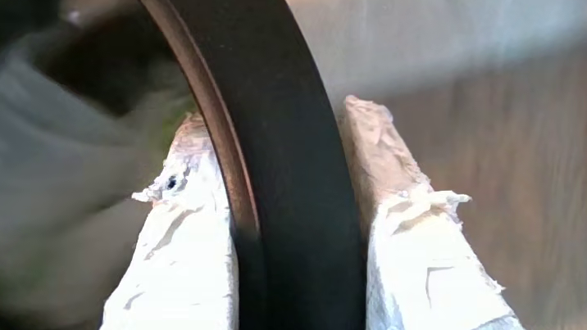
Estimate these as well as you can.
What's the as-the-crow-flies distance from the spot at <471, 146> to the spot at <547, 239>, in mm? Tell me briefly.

Just about 162 mm.

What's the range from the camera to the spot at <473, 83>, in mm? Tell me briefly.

Roughly 743 mm.

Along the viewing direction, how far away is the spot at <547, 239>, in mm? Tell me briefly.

About 750 mm from the camera.

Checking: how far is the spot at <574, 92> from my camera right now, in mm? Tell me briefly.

Close to 786 mm.

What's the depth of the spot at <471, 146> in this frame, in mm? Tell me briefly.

Maybe 732 mm.

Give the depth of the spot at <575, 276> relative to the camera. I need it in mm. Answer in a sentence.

Its depth is about 759 mm.

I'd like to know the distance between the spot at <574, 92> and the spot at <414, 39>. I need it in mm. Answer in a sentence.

They're about 250 mm apart.

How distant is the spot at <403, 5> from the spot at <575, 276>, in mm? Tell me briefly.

Somewhere around 435 mm.

